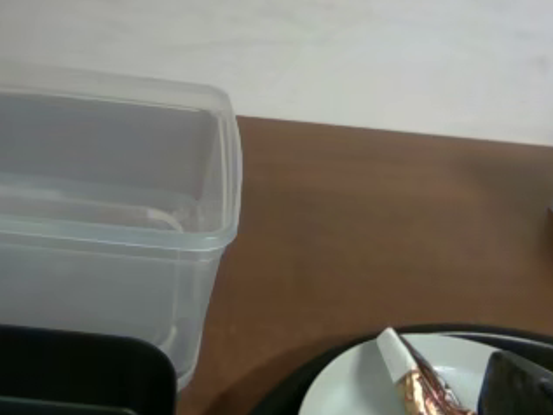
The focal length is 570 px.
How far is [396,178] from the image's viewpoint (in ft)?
1.88

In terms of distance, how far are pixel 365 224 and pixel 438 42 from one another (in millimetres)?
255

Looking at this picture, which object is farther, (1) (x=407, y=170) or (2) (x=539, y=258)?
(1) (x=407, y=170)

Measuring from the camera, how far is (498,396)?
97 mm

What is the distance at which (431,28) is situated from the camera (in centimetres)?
61.6

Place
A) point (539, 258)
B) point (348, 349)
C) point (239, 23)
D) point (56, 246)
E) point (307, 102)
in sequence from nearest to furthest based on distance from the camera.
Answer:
point (56, 246) < point (348, 349) < point (539, 258) < point (239, 23) < point (307, 102)

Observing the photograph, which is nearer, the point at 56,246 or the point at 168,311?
the point at 56,246

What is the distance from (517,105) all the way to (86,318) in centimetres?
56.9

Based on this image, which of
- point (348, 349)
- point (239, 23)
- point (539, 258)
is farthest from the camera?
point (239, 23)

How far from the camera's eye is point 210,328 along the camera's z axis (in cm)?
34.9

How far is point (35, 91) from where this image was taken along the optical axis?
395 mm

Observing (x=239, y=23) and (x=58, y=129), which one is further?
(x=239, y=23)

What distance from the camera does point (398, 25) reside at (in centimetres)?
60.8

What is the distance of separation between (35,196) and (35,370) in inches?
7.66

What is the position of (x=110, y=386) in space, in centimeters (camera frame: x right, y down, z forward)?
(-8.3, 8.9, 27.7)

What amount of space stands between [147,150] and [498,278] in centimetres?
28.5

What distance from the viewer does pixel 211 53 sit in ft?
1.94

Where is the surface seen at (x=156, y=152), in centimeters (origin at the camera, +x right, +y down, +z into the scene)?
(-9.1, -4.2, 41.9)

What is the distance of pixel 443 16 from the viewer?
0.61 meters

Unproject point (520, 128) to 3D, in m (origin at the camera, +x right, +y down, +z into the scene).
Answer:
(0.284, -0.094, 0.697)

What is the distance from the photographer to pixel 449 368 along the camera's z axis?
1.101 ft

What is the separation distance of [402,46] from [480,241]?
23.9 centimetres

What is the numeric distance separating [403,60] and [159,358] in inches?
18.52
